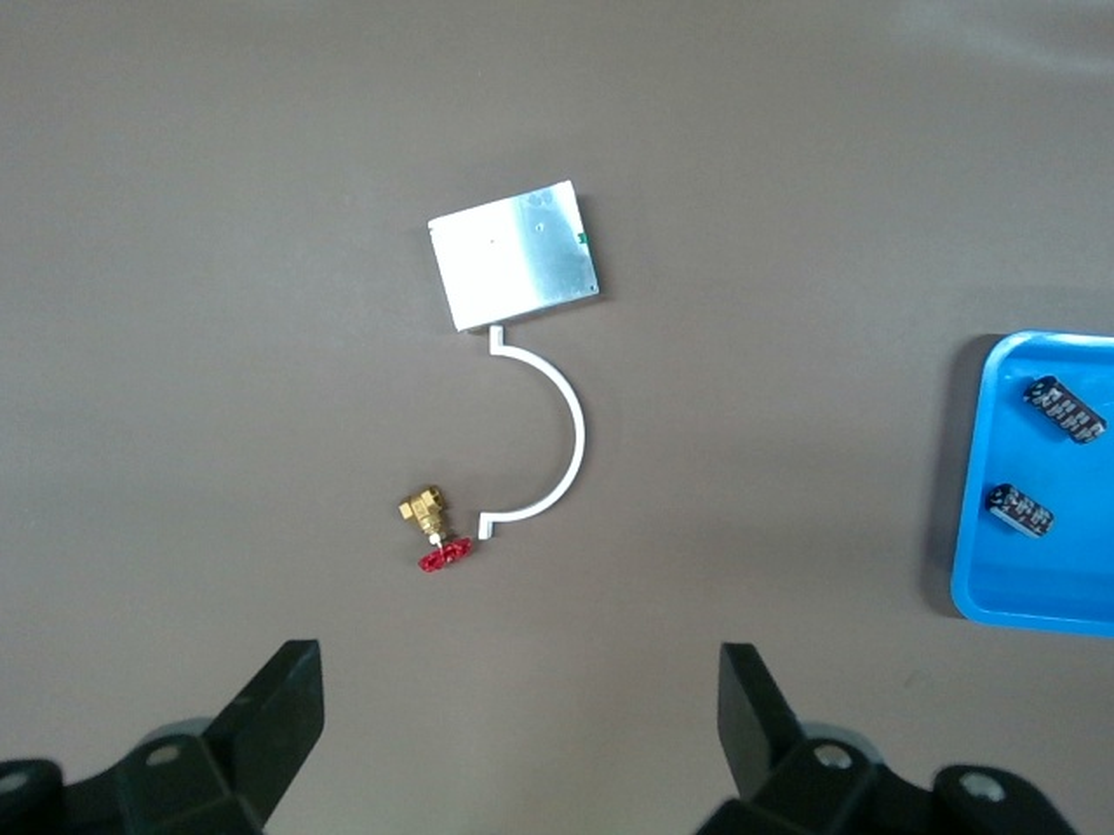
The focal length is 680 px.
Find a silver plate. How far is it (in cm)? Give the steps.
Position in the image: (512, 256)
Opposite edges: (443, 277), (585, 236)
Apparent span = sqrt((585 - 443)^2 + (277 - 236)^2) = 148 px
Real span ≈ 12.9 cm
Distance = focal length * real span / apparent span = 680 * 12.9 / 148 = 59.3 cm
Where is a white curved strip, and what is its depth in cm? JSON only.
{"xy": [500, 348], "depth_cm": 61.2}
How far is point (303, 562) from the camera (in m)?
0.666
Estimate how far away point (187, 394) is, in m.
0.655
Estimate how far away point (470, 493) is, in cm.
64.8
